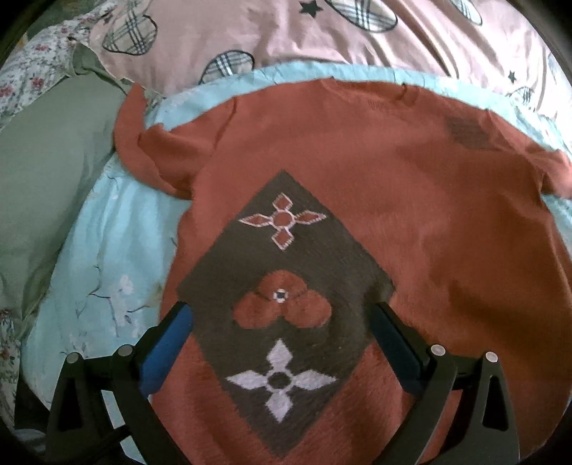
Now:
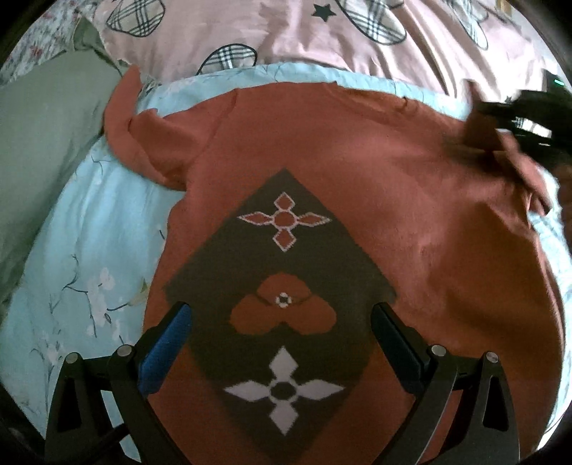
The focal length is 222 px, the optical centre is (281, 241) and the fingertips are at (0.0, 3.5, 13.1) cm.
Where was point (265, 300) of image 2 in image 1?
[263, 296]
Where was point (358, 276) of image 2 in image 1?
[355, 270]
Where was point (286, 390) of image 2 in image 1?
[282, 379]
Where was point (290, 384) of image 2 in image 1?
[285, 374]
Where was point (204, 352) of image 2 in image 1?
[208, 345]
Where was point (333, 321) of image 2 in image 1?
[328, 313]
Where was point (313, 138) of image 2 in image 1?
[311, 136]
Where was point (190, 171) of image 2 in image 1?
[197, 181]
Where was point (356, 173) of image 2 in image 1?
[354, 168]
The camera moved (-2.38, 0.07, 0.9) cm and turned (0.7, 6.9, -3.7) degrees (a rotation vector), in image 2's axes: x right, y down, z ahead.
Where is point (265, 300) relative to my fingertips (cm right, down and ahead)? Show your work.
Same point in image 1: (263, 296)
Lens distortion: small
Without the rotation = (263, 296) rotated by (-0.7, -6.9, 3.7) degrees = (232, 298)
Disparity in x = 232 - 265 = -33 px
Pixels from centre = 232 - 281 = -49 px
Depth = (focal length * move right - pixels from centre * move ahead) / disparity = (222 * (-2.38) - (-49) * 0.9) / (-33) = (-528.36 - (-44.1)) / (-33) = -484.26 / (-33) = 14.7 cm
Right of the camera = (x - centre x) * depth / focal length = (265 - 281) * 14.7 / 222 = -1.1 cm
Down from the camera = (y - centre y) * depth / focal length = (300 - 241) * 14.7 / 222 = 3.9 cm
Offset = (right, down, depth) - fingertips = (-1.1, 3.9, 14.7) - (0.0, 3.5, 13.1) = (-1.1, 0.4, 1.6) cm
Would the fingertips close on that exact spot? maybe
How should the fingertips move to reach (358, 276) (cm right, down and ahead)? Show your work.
Same point in image 1: (355, 270)
Lens distortion: small
Without the rotation = (355, 270) rotated by (-0.7, -6.9, 3.7) degrees = (324, 276)
Disparity in x = 324 - 358 = -34 px
Pixels from centre = 324 - 281 = 43 px
Depth = (focal length * move right - pixels from centre * move ahead) / disparity = (222 * (-2.38) - 43 * 0.9) / (-34) = (-528.36 - 38.7) / (-34) = -567.06 / (-34) = 16.7 cm
Right of the camera ~ 6.1 cm
Down from the camera ~ 2.8 cm
Offset = (right, down, depth) - fingertips = (6.1, 2.8, 16.7) - (0.0, 3.5, 13.1) = (6.1, -0.7, 3.6) cm
Would the fingertips close on that exact spot? no
